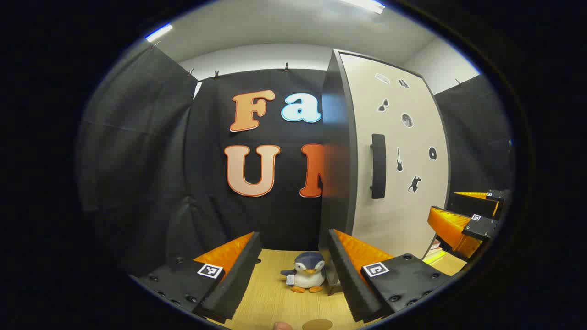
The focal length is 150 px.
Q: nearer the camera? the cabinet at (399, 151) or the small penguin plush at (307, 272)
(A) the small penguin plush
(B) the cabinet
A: (B) the cabinet
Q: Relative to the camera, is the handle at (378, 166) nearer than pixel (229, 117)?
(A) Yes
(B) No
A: (A) Yes
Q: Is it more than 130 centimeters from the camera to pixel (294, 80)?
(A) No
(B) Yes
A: (A) No
